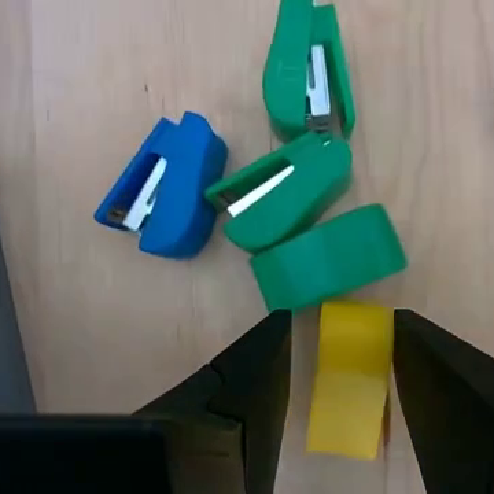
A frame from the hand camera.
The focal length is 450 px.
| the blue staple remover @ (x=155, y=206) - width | 2.7 cm |
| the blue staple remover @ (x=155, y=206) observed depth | 11.8 cm |
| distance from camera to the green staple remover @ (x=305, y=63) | 11.9 cm |
